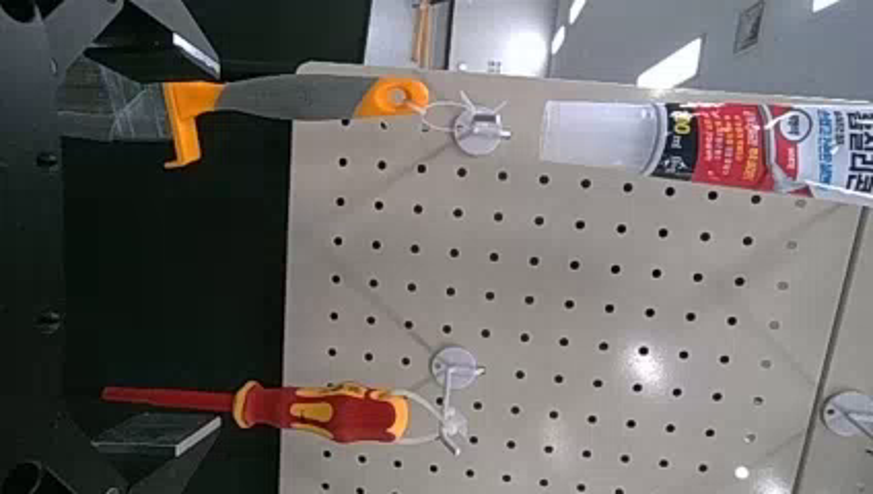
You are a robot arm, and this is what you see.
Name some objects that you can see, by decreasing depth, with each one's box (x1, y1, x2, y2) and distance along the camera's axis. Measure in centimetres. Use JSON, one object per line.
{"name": "metal pegboard hook", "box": [430, 346, 486, 455], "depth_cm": 33.6}
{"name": "white pegboard", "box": [282, 72, 859, 494], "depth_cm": 32.6}
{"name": "red yellow screwdriver", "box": [103, 381, 410, 443], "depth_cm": 24.5}

